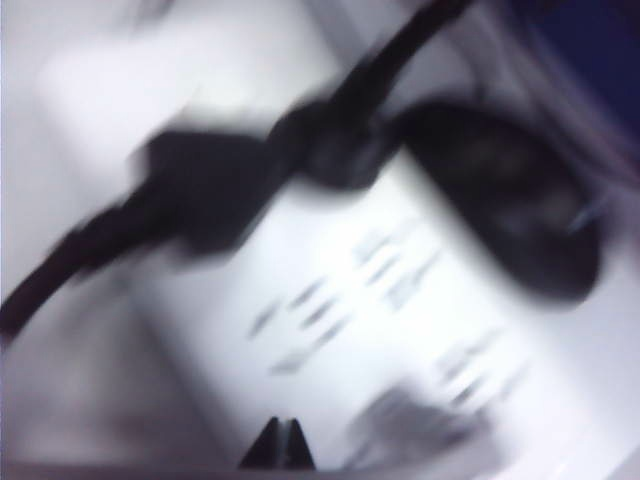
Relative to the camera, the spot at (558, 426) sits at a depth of 16.8 centimeters.
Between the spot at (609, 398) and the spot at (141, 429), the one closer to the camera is the spot at (141, 429).
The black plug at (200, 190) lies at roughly 11.8 centimeters from the camera.
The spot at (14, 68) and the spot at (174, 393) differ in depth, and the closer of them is the spot at (174, 393).
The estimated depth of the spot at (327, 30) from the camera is 22.6 centimeters.
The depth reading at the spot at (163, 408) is 12.9 centimeters.
